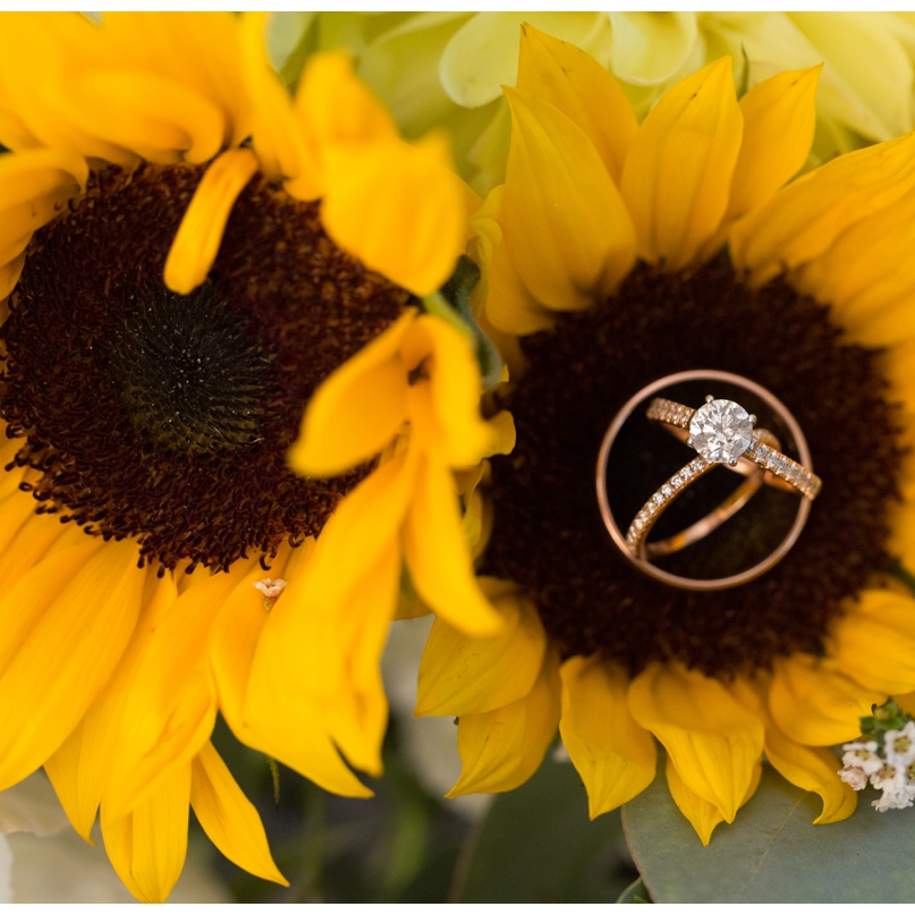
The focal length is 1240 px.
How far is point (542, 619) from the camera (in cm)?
12.5
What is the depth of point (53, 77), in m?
0.09
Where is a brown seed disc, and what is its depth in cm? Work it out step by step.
Position in the image: (577, 426)
Endpoints: (540, 606), (846, 345)
Size in the image = √((846 − 540)² + (606 − 345)²) = 402 px
Physical size ≈ 4.1 cm
Distance from the camera = focal length × physical size ÷ size in the image = 1240 × 4.1 ÷ 402 = 12.6 cm
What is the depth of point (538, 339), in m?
0.12
